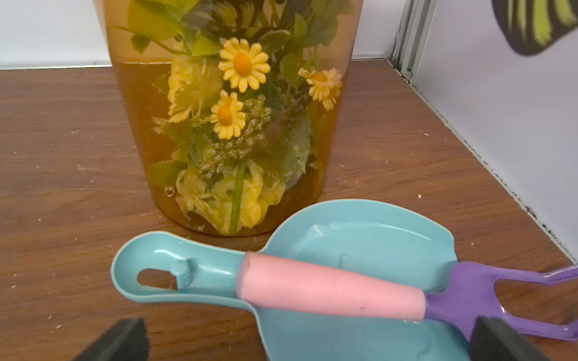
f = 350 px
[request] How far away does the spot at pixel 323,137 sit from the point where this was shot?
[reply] Roughly 0.242 m
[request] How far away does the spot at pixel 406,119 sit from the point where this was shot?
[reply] Roughly 0.397 m
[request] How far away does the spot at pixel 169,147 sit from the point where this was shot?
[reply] Roughly 0.220 m
